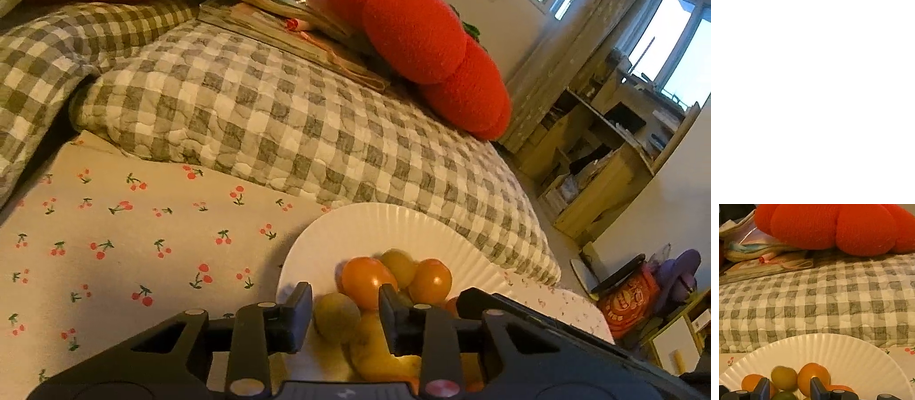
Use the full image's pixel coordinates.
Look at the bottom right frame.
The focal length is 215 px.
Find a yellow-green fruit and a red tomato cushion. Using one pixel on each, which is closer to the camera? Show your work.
Yellow-green fruit: at (784, 378), depth ~ 22.0 cm
Red tomato cushion: at (834, 217), depth ~ 31.2 cm
Depths: 22.0 < 31.2
Closer to the camera: yellow-green fruit
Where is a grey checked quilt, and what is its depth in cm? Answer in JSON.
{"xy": [848, 310], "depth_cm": 27.3}
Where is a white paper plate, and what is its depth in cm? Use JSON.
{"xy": [819, 344], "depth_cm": 24.5}
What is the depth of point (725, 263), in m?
0.614
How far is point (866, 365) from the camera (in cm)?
20.2
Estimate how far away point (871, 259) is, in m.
0.341
